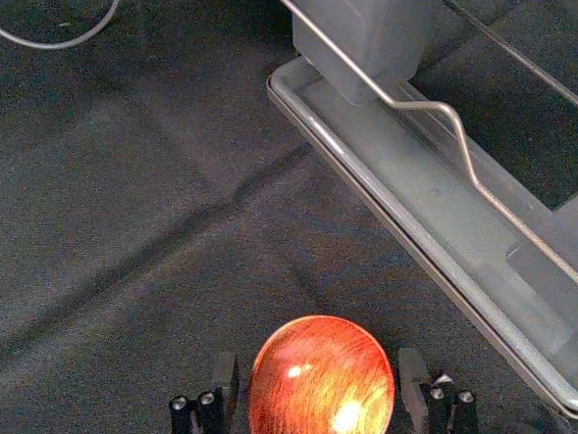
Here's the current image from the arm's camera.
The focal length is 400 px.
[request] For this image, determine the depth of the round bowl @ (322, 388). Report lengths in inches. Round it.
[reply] The camera is 7 in from the round bowl @ (322, 388).
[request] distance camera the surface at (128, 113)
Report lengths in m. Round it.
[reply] The depth is 0.25 m.
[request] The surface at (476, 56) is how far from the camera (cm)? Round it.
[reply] Approximately 28 cm.
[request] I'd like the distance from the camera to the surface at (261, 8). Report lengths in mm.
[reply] Close to 289 mm.
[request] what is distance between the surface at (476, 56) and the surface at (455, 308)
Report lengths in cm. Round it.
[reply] Best guess: 18 cm.
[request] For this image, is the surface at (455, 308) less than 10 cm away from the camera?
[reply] nope
